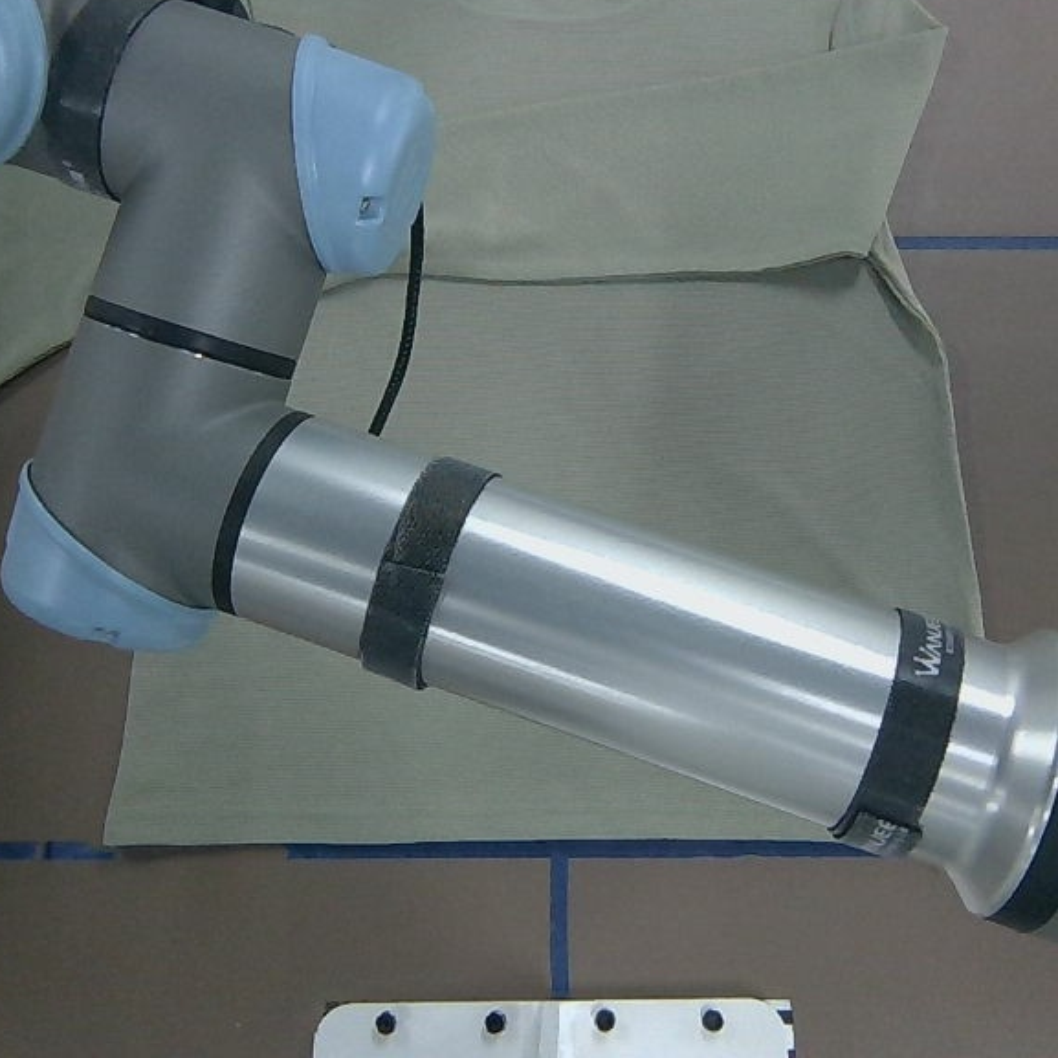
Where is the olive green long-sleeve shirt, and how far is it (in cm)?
(668, 266), 88.8 cm
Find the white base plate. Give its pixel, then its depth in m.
(573, 1025), 0.705 m
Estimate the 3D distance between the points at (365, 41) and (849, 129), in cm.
36.2
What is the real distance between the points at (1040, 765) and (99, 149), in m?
0.364
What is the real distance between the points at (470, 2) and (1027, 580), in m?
0.575
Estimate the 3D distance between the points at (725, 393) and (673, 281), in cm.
8.9
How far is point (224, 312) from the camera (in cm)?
43.1
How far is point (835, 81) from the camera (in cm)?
93.6
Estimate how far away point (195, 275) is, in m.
0.427
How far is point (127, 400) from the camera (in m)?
0.424
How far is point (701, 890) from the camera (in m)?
0.751
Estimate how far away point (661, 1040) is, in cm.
70.6
